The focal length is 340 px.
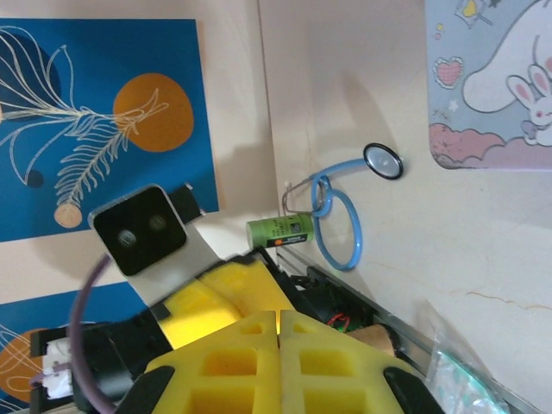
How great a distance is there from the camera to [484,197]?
248 mm

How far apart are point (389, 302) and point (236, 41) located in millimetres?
630

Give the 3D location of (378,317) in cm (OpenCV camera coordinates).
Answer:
(12.9, 13.7, 41.9)

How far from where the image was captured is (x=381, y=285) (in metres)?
0.401

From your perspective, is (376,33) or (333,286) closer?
(376,33)

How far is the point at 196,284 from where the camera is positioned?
6.55 inches

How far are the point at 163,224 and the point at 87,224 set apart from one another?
61.5 centimetres

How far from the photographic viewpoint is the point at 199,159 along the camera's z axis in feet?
2.467

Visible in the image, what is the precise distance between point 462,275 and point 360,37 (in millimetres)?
267

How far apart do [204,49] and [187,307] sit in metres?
0.711

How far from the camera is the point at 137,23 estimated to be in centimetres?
68.5

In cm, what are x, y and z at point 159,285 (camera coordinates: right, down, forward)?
(-6.4, 4.4, 18.8)

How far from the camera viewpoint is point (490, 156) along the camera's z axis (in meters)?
0.157

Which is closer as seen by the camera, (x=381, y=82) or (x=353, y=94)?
(x=381, y=82)

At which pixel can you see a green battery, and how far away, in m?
[280,231], 0.571 m

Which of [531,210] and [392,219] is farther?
[392,219]

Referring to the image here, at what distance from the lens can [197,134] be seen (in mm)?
744

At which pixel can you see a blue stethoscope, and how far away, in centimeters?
(337, 226), 49.1 centimeters

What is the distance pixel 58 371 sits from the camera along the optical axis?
377mm
